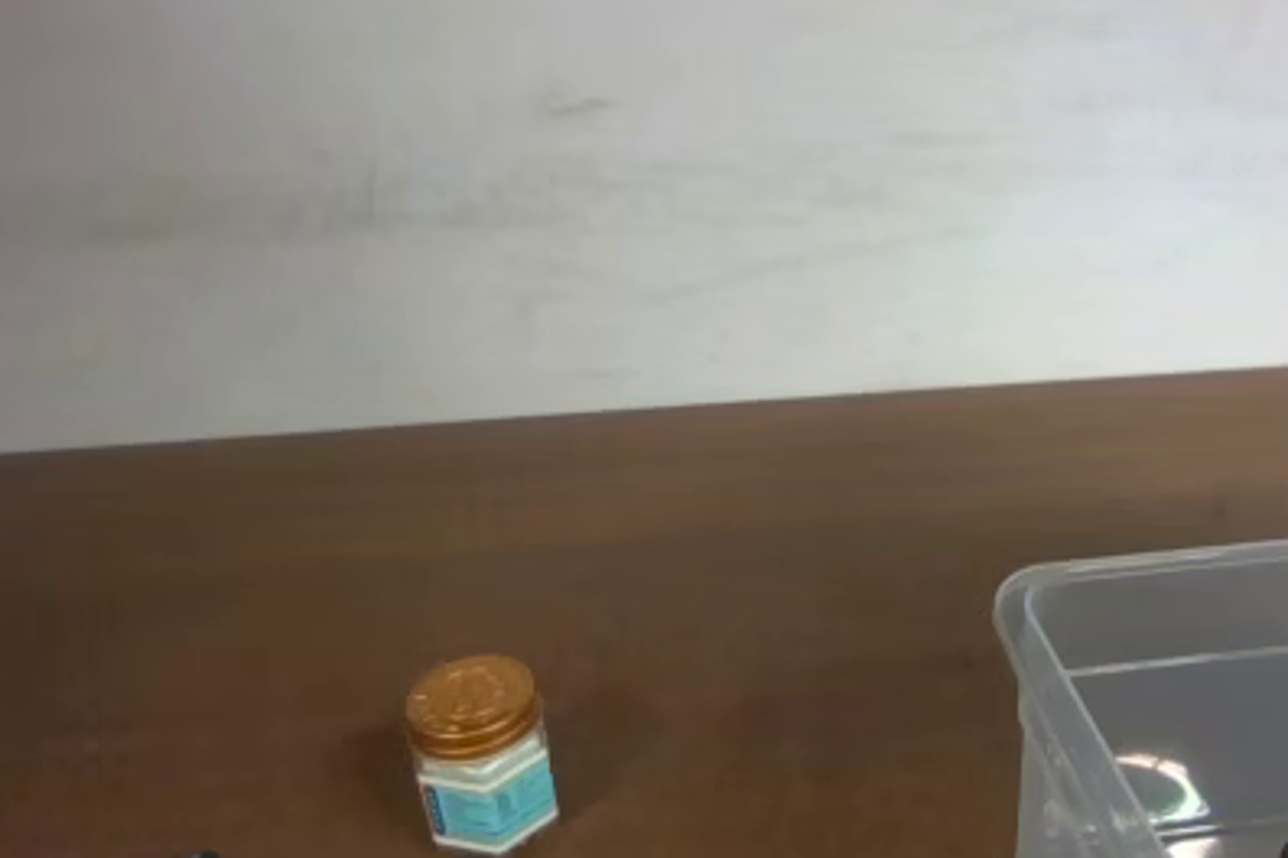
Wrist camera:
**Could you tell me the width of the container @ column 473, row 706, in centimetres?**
3.7 cm

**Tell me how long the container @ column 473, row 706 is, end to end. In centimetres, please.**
6.0 cm

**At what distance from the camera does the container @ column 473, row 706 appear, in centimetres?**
30.8 cm

